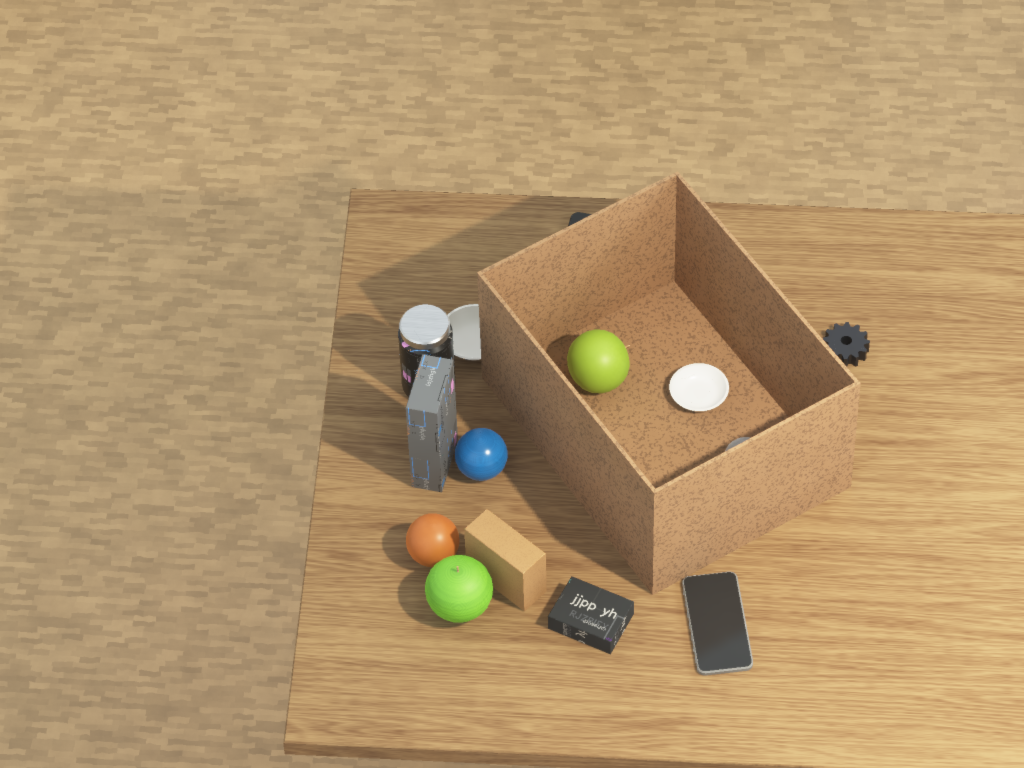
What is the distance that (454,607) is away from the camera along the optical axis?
4455 mm

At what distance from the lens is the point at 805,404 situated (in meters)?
4.611

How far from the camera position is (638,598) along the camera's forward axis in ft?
14.837

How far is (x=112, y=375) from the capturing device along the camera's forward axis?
576.2cm

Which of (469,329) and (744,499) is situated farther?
(469,329)

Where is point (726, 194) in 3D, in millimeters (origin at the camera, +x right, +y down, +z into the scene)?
(349, -309, 5955)

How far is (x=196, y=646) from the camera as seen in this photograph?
5.456m

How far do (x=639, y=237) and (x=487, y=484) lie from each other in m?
0.376

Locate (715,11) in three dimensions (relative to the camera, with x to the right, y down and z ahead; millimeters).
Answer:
(345, -631, 6194)

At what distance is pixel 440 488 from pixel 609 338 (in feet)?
0.952

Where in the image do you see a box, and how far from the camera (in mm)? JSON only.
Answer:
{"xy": [591, 615], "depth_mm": 4474}

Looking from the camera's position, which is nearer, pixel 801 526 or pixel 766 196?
pixel 801 526

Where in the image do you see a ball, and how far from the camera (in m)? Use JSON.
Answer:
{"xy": [481, 454], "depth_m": 4.584}

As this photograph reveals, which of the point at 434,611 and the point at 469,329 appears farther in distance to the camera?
the point at 469,329

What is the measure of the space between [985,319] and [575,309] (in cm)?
53.7

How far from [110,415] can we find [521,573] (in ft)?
4.691

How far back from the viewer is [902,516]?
15.049ft

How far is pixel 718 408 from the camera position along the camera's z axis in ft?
15.385

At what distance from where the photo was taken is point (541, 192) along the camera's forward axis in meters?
5.966
